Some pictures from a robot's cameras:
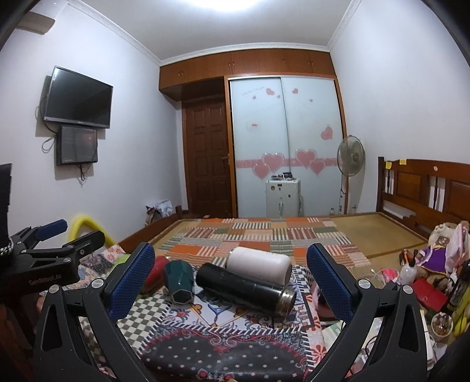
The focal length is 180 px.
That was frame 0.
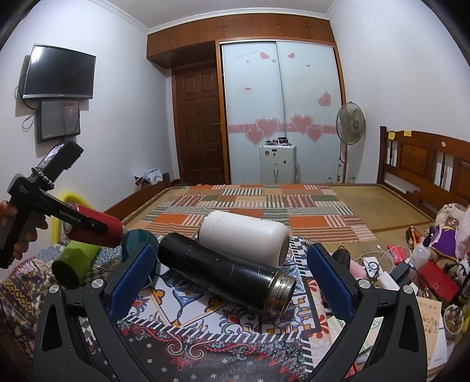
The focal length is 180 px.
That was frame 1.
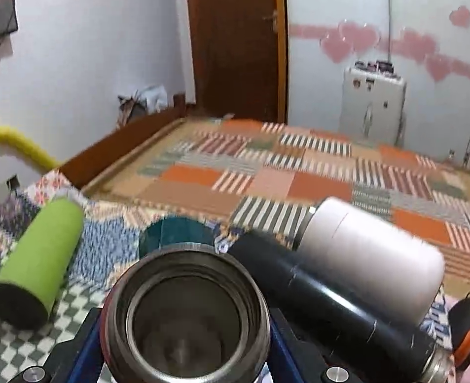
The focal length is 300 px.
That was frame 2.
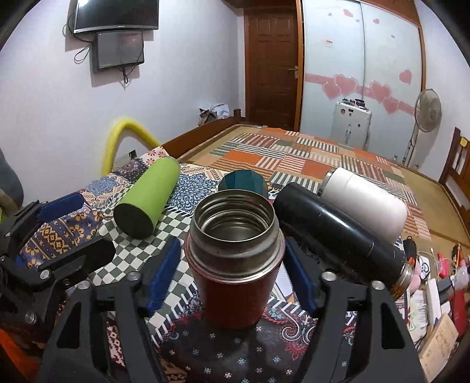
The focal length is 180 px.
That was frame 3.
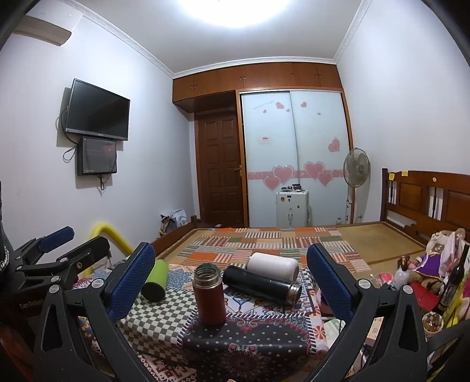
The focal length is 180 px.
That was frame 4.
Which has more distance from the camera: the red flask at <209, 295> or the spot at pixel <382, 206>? The spot at pixel <382, 206> is further away.
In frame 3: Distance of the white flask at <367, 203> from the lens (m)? Depth: 0.18 m.
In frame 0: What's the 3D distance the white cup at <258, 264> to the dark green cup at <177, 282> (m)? About 0.17 m, straight-line.
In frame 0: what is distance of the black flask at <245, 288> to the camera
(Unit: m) I'd say 0.30 m.
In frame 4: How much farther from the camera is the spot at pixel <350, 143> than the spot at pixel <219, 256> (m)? My estimate is 0.90 m.
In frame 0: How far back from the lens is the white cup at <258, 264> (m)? Somewhere near 0.35 m.
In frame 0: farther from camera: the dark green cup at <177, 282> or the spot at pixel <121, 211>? The spot at pixel <121, 211>.
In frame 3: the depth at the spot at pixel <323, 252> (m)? 0.19 m, roughly.
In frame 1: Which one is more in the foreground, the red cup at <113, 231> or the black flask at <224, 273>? the black flask
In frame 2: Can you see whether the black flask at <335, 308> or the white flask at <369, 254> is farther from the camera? The white flask is further.
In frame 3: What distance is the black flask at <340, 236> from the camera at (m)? 0.17 m or so.
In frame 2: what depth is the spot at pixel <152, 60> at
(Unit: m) The camera is 2.23 m from the spot at pixel <152, 60>.
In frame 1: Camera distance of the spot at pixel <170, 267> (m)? 0.26 m or so.
